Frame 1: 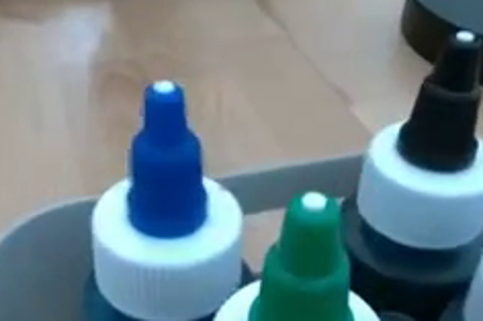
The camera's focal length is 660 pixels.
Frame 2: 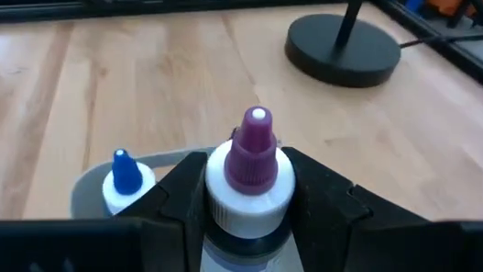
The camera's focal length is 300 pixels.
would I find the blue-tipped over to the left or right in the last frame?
left
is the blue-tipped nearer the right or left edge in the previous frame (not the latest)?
left
